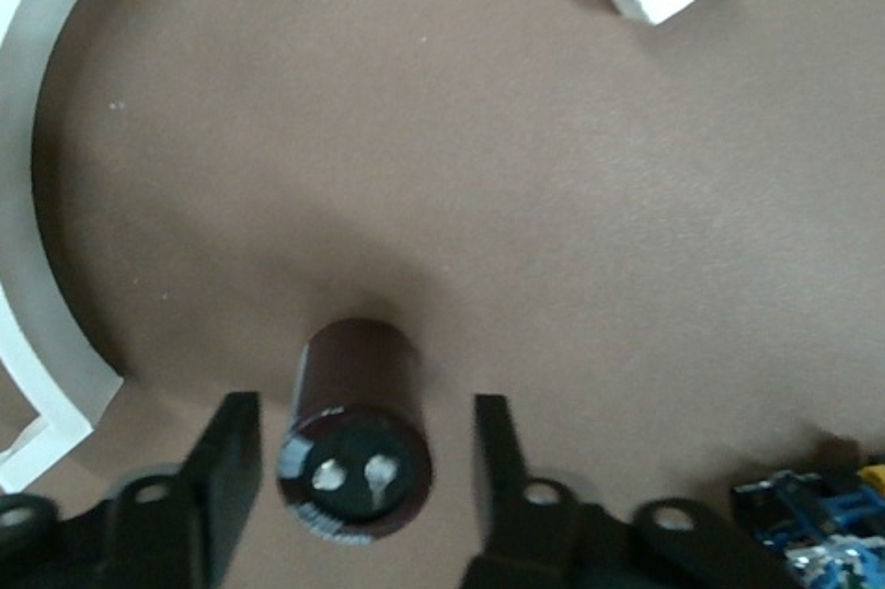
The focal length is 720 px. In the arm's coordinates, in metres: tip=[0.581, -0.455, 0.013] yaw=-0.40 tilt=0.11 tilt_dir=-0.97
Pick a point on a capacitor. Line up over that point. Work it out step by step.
Capacitor: at (356, 454)
Where the gripper would land: (364, 460)
Error right in the picture ≈ -0.002 m
Error up in the picture ≈ 0.018 m
Picture right, in the arm's axes = (cos(yaw), sin(yaw)) = (cos(-0.40), sin(-0.40)) = (0.921, -0.389)
Picture up, in the arm's axes = (-sin(yaw), cos(yaw)) = (0.389, 0.921)
Move = error right * picture right + error up * picture up = -0.002 * (0.921, -0.389) + 0.018 * (0.389, 0.921) = (0.005, 0.017) m
Target = tip + move = (0.581, -0.455) + (0.005, 0.017) = (0.586, -0.438) m
Length of the move = sqrt(0.005^2 + 0.017^2) = 0.018 m
Lined up before moving (within 0.02 m)? 0.018 < 0.02, so yes
